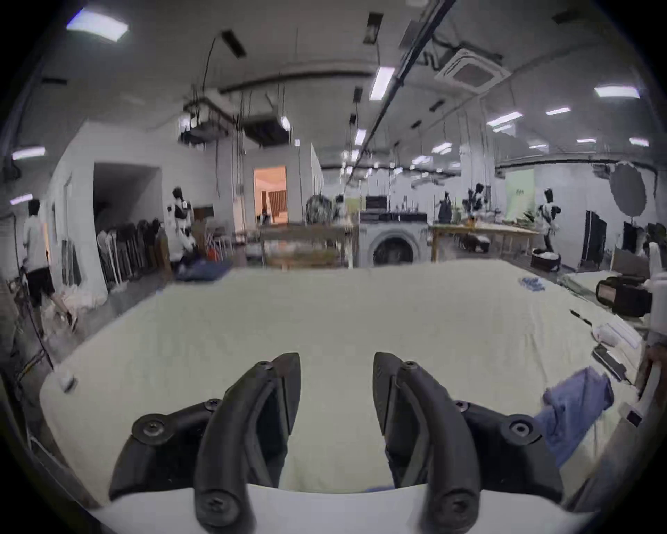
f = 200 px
closer one? pixel [345, 401] / pixel [460, 305] Answer: pixel [345, 401]
closer one? pixel [380, 338] / pixel [329, 144] Answer: pixel [380, 338]
closer one? pixel [185, 146] / pixel [200, 321] Answer: pixel [200, 321]
How far from the camera would you say pixel [169, 272] is? Report lengths in cm. Answer: 308.6cm
